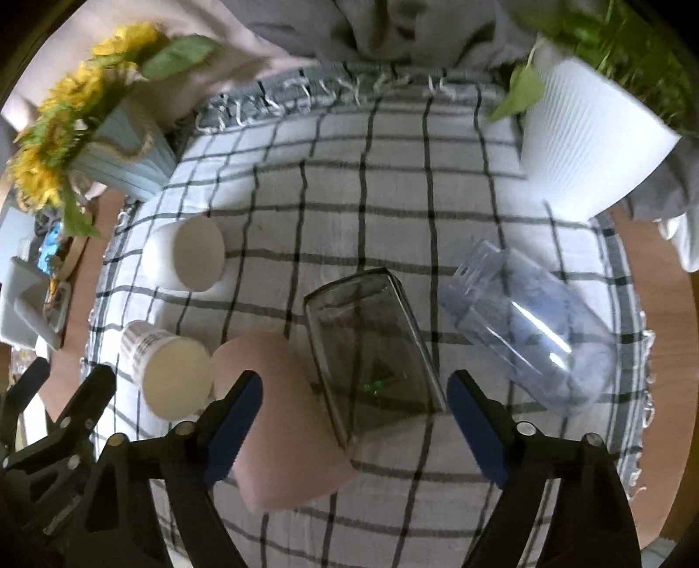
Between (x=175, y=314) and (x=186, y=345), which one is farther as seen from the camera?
(x=175, y=314)

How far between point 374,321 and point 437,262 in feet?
0.224

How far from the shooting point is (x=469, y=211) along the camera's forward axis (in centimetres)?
21.1

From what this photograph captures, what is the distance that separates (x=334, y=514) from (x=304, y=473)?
0.086 m

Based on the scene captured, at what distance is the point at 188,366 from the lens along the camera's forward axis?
18.0cm

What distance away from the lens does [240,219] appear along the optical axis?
0.251m

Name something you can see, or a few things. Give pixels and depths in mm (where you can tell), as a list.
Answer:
- dark square glass [371,354]
- white ribbed planter [581,144]
- pink cup [280,420]: 133 mm
- clear bluish cup [529,332]

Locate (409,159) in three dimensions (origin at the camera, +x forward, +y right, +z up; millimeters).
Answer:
(237, 56, 140)

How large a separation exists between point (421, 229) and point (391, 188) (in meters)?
0.052

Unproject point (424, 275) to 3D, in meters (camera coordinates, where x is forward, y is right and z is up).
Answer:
(0.203, 0.055, 0.019)

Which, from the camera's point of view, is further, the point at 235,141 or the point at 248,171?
the point at 235,141

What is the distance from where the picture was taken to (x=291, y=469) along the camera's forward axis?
118 mm

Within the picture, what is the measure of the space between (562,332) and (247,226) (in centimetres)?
29.8

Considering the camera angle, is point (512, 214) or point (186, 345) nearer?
point (186, 345)

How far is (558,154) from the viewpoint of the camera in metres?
0.147

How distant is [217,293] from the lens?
231 millimetres

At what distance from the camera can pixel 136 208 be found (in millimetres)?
313

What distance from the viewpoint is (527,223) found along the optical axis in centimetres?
19.9
